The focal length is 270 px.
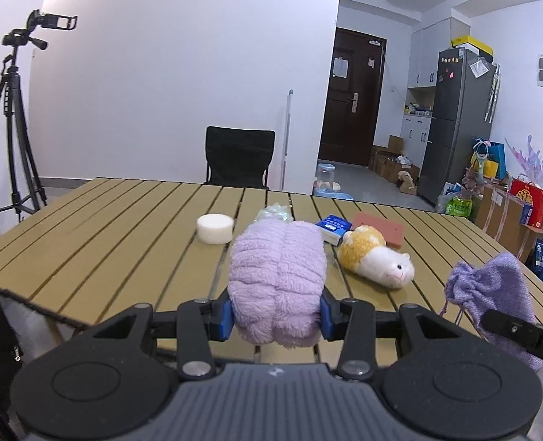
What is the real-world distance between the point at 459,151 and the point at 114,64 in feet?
10.577

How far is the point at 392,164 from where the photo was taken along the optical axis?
11.292ft

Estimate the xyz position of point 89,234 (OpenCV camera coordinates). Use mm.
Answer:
(-323, 24, 405)

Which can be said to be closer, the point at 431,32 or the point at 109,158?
the point at 109,158

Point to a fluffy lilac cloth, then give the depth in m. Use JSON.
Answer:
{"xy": [277, 278], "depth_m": 0.124}

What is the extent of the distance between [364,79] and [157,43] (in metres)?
3.210

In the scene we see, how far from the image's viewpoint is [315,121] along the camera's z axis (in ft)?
5.774

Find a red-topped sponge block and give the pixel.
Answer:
(383, 229)

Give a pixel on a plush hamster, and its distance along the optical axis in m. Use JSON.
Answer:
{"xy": [377, 258], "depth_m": 0.352}

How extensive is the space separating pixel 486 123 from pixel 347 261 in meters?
2.989

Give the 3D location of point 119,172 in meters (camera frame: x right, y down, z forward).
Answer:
(-1.224, -0.383, 1.928)

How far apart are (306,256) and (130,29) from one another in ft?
7.366

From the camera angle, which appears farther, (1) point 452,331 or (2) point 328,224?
(2) point 328,224

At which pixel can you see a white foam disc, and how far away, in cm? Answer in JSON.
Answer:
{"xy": [215, 227], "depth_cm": 42.6}

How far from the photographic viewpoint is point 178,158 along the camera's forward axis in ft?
6.174

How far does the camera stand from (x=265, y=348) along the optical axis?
0.249m

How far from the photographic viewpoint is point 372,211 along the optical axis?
26.44 inches

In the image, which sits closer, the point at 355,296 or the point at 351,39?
the point at 355,296

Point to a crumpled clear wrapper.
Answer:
[275, 212]

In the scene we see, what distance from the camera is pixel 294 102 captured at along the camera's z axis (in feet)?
5.623

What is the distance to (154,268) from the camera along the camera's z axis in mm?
349

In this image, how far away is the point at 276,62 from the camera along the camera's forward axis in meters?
1.607

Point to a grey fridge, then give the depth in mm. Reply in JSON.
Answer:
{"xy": [457, 125], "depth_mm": 2156}
